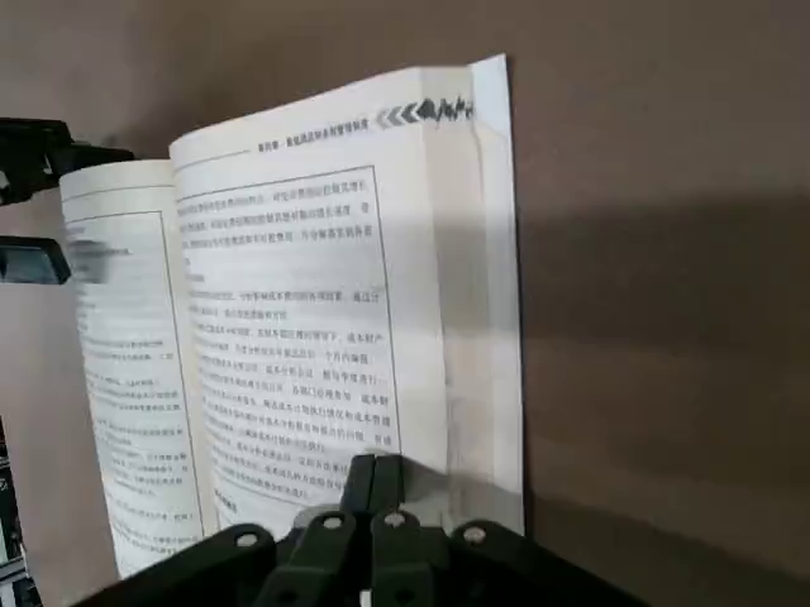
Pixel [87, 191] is 40 mm above the table.
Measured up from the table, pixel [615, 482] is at 0 mm.
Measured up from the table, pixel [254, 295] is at 22 mm.
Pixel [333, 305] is 16 mm above the table.
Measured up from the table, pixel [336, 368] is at 16 mm.
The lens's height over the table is 110 mm.
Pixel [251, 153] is 21 mm above the table.
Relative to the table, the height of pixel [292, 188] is 18 mm.
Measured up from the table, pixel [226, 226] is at 24 mm.
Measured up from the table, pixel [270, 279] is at 21 mm.
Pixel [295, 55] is 0 mm above the table.
